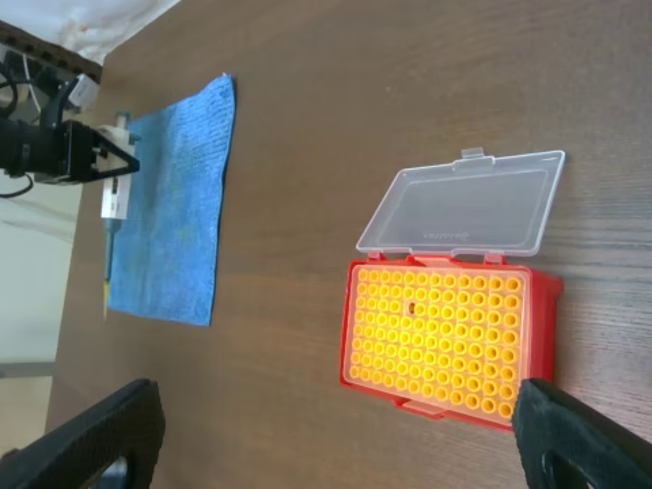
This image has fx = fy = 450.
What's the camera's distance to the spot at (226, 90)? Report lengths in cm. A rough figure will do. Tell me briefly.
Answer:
Somewhere near 54 centimetres.
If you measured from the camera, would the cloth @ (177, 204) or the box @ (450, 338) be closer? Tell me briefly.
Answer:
The box, I think.
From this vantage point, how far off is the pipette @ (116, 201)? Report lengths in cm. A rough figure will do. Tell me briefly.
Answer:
Roughly 67 centimetres.
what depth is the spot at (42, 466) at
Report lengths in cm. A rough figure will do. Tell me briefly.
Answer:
7 centimetres from the camera.
